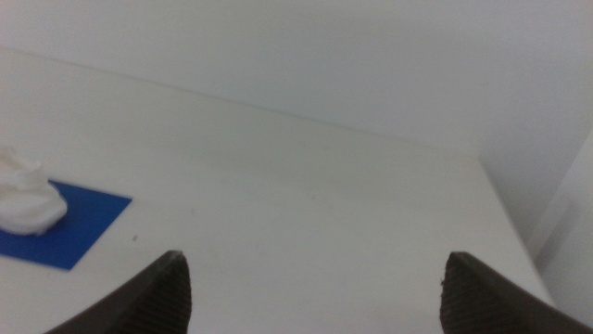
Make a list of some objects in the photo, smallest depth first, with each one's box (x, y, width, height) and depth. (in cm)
1. white cloth: [0, 147, 67, 88]; 33.3 cm
2. blue mat: [0, 181, 132, 89]; 36.9 cm

